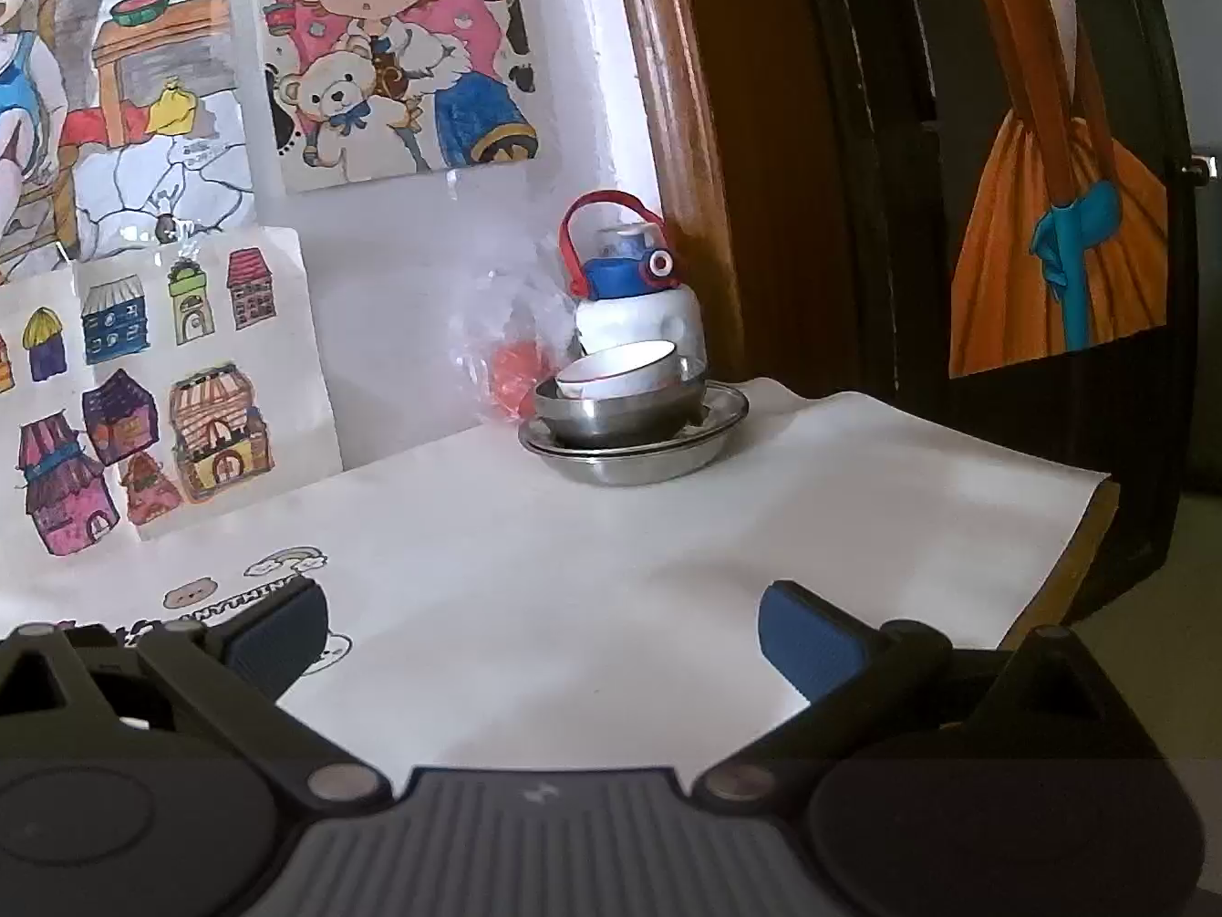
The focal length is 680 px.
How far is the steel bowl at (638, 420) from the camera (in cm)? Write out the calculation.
Actual size ~ 11.3 cm
Opposite edges: (540, 420), (703, 396)
Size in pixels = sqrt((703 - 540)**2 + (420 - 396)**2) = 165 px
Distance = focal length * actual size / size in pixels = 680 * 11.3 / 165 = 46.6 cm
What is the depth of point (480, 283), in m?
0.615
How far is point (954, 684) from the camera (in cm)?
7.3
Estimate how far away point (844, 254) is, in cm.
68.2
